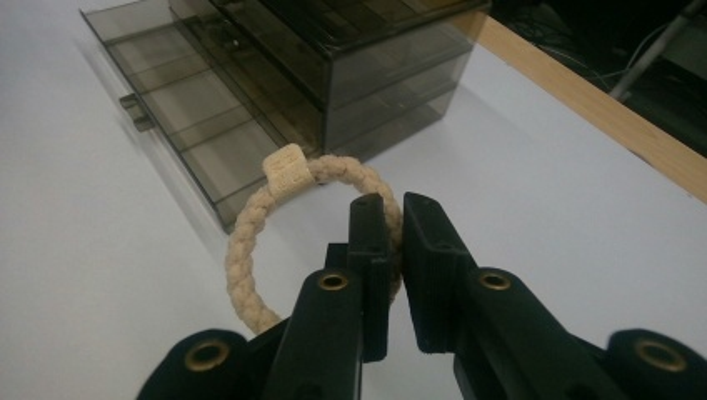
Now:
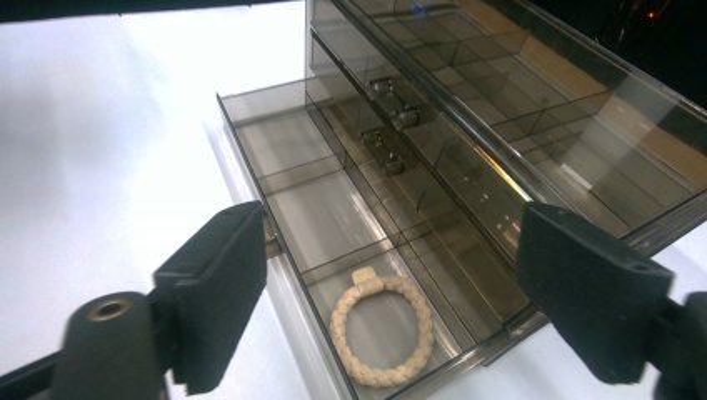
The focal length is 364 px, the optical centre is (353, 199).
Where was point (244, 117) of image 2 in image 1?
[116, 35]
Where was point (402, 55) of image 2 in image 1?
out of view
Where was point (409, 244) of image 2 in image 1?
[264, 113]
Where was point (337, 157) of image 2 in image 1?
[204, 59]
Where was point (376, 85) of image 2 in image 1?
out of view
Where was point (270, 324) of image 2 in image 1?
[151, 178]
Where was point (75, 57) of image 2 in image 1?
out of view
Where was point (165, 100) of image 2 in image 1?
[36, 27]
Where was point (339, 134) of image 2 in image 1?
[206, 42]
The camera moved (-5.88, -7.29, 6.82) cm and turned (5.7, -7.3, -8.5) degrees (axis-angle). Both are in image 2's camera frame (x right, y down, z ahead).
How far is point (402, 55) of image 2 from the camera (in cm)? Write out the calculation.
Same point in image 1: out of view, so can't triangulate
Depth by eye: about 18.0 cm
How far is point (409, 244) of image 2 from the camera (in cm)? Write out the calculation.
Same point in image 1: (264, 113)
Lens distortion: small
Corrected for the turn = (264, 113) rotated by (-5.7, 7.3, 8.5) degrees = (323, 143)
Shift in y = 143 - 244 = -101 px
Pixels from centre = 143 - 199 = -56 px
Depth = (focal length * move down - pixels from centre * move ahead) / shift = (364 * (-7.29) - (-56) * 6.82) / (-101) = (-2653.56 - (-381.92)) / (-101) = -2271.64 / (-101) = 22.5 cm
